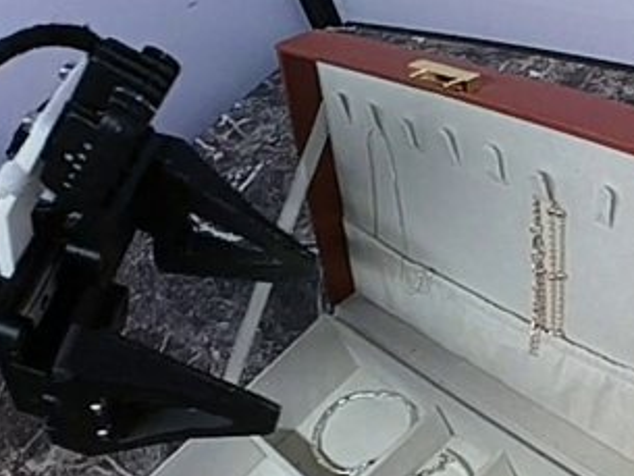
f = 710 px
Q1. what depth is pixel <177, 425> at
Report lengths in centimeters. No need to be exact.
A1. 25

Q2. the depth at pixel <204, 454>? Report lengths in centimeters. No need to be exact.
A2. 41

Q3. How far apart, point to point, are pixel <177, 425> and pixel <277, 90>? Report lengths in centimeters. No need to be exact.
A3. 59

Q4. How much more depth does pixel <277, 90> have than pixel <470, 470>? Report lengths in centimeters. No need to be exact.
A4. 41

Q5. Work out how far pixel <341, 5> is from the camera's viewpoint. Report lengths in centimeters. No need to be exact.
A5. 87

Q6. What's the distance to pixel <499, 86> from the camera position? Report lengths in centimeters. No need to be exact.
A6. 26

